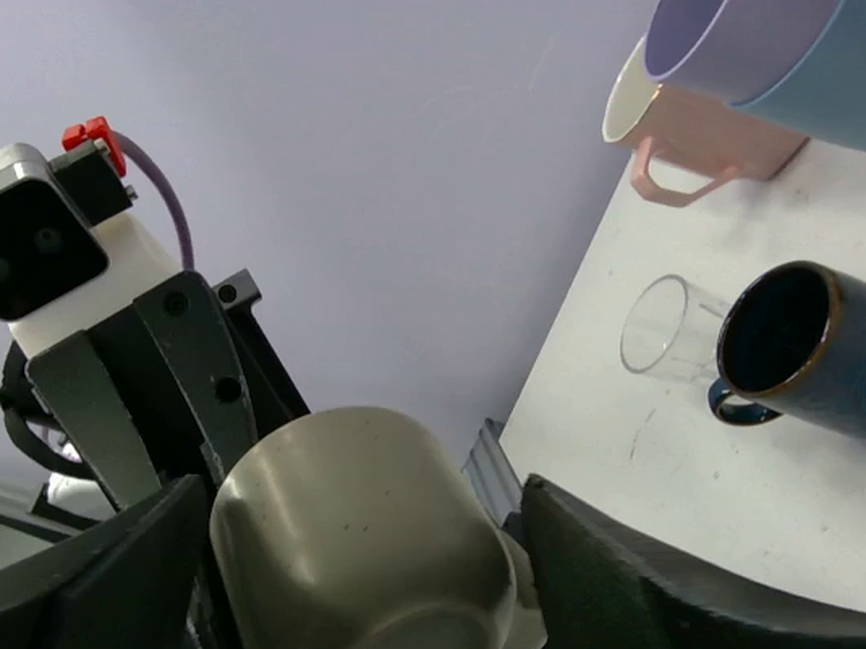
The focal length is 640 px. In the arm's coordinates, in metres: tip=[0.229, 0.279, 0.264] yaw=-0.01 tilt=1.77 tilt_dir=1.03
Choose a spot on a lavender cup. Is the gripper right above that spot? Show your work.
Lavender cup: at (725, 49)
Where the gripper would land: (359, 475)
Error right in the image ≈ 0.172 m
Error up in the image ≈ 0.171 m
Image right, in the arm's axes = (cos(yaw), sin(yaw)) = (cos(-0.01), sin(-0.01)) = (1.000, -0.010)
Image up, in the arm's axes = (-sin(yaw), cos(yaw)) = (0.010, 1.000)
Move = error right × image right + error up × image up = 0.172 × (1.000, -0.010) + 0.171 × (0.010, 1.000) = (0.174, 0.169) m
New position = tip + move = (0.229, 0.279) + (0.174, 0.169) = (0.403, 0.448) m
Distance to move = √(0.174² + 0.169²) = 0.243 m
Lined up (within 0.02 m)? 0.243 ≥ 0.02, so no
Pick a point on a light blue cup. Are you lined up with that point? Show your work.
Light blue cup: at (823, 97)
Where the gripper would land: (359, 475)
Error right in the image ≈ 0.174 m
Error up in the image ≈ 0.179 m
Image right, in the arm's axes = (cos(yaw), sin(yaw)) = (cos(-0.01), sin(-0.01)) = (1.000, -0.010)
Image up, in the arm's axes = (-sin(yaw), cos(yaw)) = (0.010, 1.000)
Move = error right × image right + error up × image up = 0.174 × (1.000, -0.010) + 0.179 × (0.010, 1.000) = (0.176, 0.177) m
New position = tip + move = (0.229, 0.279) + (0.176, 0.177) = (0.405, 0.456) m
Distance to move = √(0.176² + 0.177²) = 0.250 m
Lined up (within 0.02 m)? 0.250 ≥ 0.02, so no
